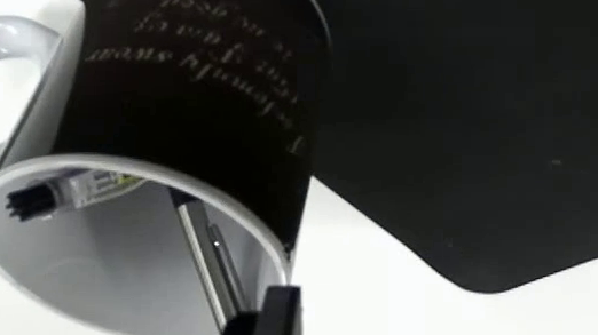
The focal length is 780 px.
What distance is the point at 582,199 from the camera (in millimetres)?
320

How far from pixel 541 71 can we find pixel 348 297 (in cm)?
17.9

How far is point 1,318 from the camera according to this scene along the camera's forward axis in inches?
19.03

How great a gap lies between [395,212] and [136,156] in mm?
177

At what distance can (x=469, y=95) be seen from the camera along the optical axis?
0.947 feet

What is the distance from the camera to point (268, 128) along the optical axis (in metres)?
0.218

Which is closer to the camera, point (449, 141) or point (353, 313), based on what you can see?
point (449, 141)

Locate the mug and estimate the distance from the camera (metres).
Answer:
(193, 65), 0.216 metres

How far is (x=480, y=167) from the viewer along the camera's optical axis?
0.316 m

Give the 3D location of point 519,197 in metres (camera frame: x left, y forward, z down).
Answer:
(-0.094, 0.326, 0.013)

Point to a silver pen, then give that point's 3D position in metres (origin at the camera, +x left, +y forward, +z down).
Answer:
(204,247), at (0.027, 0.228, 0.023)

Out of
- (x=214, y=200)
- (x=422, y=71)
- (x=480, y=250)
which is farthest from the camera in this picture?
(x=480, y=250)

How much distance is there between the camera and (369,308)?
0.413 meters

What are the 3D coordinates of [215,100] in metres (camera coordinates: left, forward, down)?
(0.021, 0.211, -0.018)

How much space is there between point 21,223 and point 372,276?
0.208 meters

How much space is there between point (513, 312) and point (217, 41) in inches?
9.60

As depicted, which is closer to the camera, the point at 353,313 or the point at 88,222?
the point at 88,222

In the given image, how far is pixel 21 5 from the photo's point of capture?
0.296 metres

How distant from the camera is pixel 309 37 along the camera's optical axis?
0.260 metres
